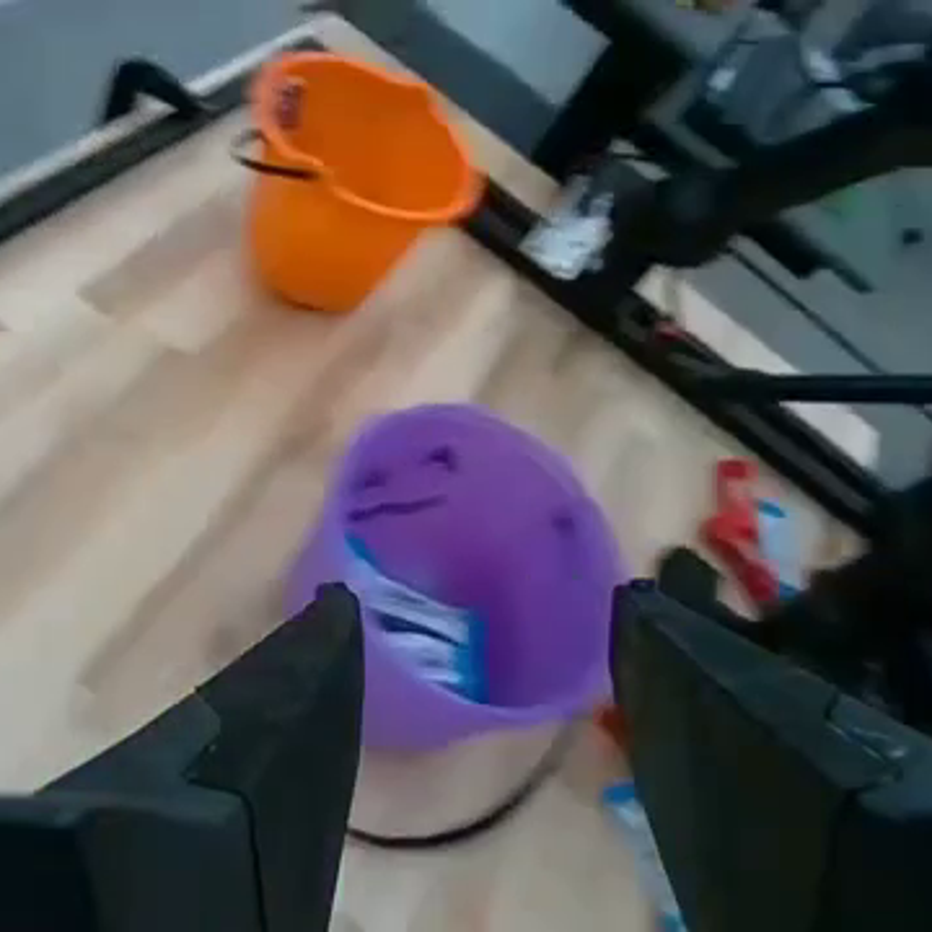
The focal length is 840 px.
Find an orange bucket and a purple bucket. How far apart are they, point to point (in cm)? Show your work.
Orange bucket: pixel (363, 169), depth ≈ 67.2 cm
Purple bucket: pixel (472, 516), depth ≈ 53.0 cm
Offset in the image plane ≈ 28.2 cm
Depth offset = 67.2 - 53.0 = 14.2 cm
Total distance = √(offset in the image plane² + depth offset²) = √(28.2² + 14.2²) = 31.6 cm
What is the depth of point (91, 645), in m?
0.450
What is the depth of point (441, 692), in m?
0.371
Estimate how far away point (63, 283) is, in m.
0.566
